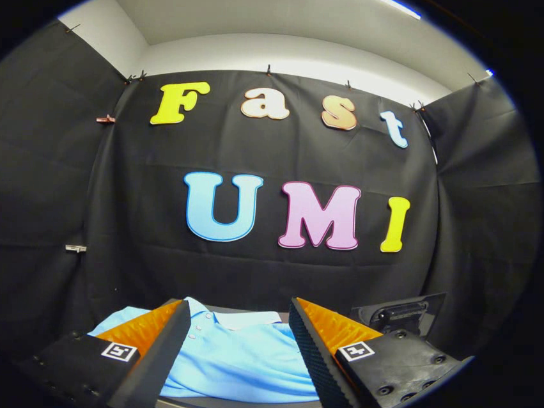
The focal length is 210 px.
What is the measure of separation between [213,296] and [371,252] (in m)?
0.752

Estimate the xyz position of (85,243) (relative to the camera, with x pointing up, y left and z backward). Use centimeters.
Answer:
(-18.4, 77.4, -60.7)

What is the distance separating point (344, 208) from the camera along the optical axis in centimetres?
91.2

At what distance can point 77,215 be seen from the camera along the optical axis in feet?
1.918

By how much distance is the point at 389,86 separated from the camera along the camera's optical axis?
114.0cm

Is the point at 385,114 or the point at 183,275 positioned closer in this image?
the point at 183,275

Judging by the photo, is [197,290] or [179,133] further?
[179,133]

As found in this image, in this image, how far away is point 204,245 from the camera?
2.548 ft

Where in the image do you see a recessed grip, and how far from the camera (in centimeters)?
(400, 312), 39.5 centimeters

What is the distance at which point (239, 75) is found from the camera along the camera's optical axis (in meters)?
0.929

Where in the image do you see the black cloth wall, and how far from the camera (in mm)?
(276, 270), 820 mm

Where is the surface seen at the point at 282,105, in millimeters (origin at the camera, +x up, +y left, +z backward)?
(558, -67, -938)

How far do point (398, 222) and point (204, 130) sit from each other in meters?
1.082

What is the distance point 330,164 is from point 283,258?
522 mm

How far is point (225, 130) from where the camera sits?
865 millimetres

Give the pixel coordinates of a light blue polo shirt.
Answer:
[237,359]

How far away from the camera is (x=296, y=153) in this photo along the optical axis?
91.0 centimetres

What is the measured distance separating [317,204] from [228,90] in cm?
77.2

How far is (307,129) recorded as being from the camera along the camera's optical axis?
3.084 ft

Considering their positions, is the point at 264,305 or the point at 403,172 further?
the point at 403,172
